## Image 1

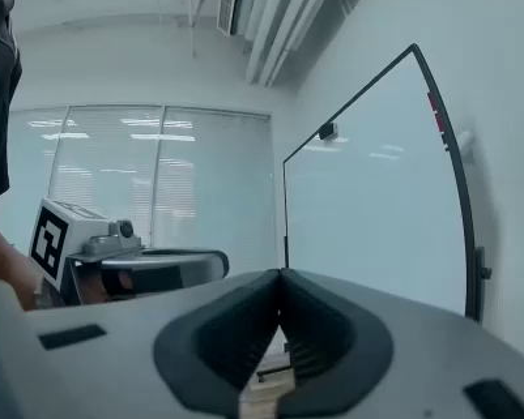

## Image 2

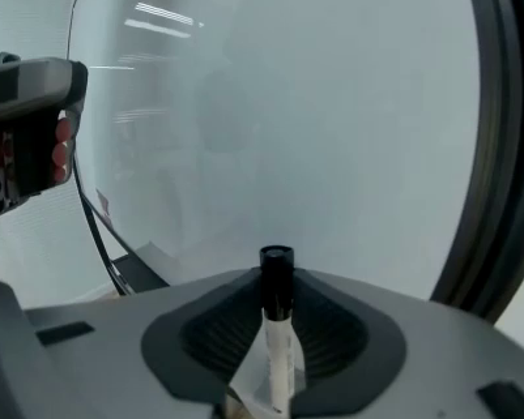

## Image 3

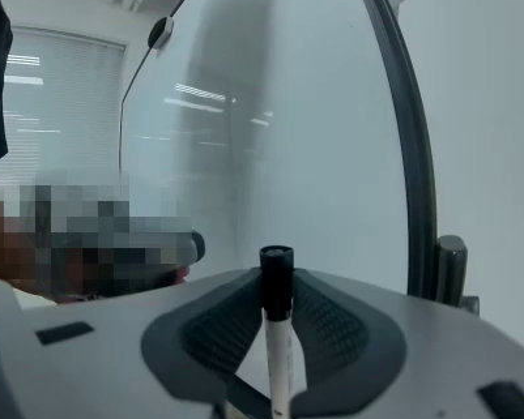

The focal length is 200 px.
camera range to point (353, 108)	13.9 centimeters
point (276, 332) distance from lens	11.7 centimeters
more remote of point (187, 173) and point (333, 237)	Point (187, 173)
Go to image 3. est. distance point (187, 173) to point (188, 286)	30.2 centimeters
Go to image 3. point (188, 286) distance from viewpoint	8.9 centimeters
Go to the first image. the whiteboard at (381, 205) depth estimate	59.7 centimeters
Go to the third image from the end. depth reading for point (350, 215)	75.9 centimeters
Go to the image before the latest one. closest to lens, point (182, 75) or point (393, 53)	Point (393, 53)
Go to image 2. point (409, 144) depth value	7.0 centimeters
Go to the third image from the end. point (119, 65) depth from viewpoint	160.6 centimeters
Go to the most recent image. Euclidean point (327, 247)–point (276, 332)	9.2 centimeters
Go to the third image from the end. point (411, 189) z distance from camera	47.4 centimeters
